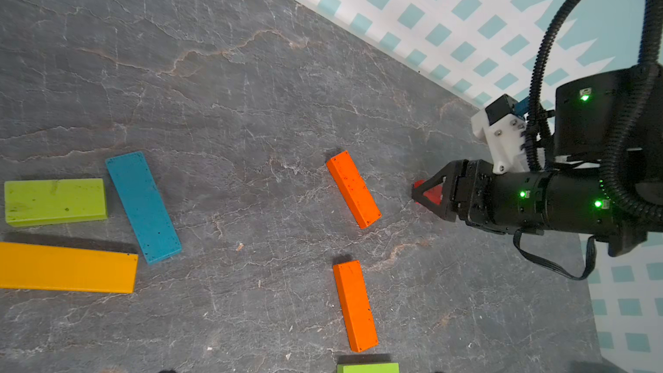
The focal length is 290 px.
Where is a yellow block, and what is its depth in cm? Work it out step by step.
Pixel: (20, 267)
Endpoints: (57, 289), (60, 247)
Size in the image = sqrt((60 - 57)^2 + (289 - 247)^2) = 42 px
Actual size ≈ 2.9 cm
Distance = focal length * actual size / size in the image = 290 * 2.9 / 42 = 20.0 cm
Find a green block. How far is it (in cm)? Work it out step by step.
Pixel: (46, 202)
Endpoints: (54, 180), (56, 223)
Size in the image = sqrt((56 - 54)^2 + (223 - 180)^2) = 43 px
Actual size ≈ 3.1 cm
Distance = focal length * actual size / size in the image = 290 * 3.1 / 43 = 20.9 cm
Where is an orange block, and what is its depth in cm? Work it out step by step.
Pixel: (341, 165)
Endpoints: (336, 156), (372, 223)
Size in the image = sqrt((372 - 336)^2 + (223 - 156)^2) = 76 px
Actual size ≈ 8.8 cm
Distance = focal length * actual size / size in the image = 290 * 8.8 / 76 = 33.6 cm
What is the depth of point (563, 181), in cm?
26.4
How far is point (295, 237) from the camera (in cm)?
31.8
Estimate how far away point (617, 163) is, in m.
0.219
